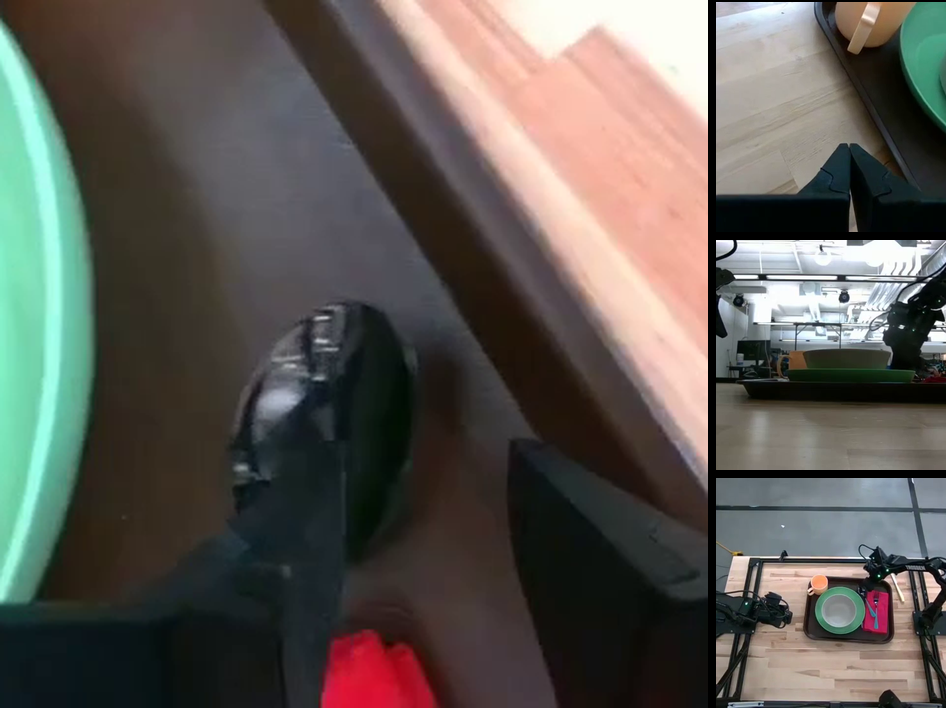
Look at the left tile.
Input: How far the fingers are from the dark spoon seen at (333, 394) in meters?
Output: Roughly 0.024 metres
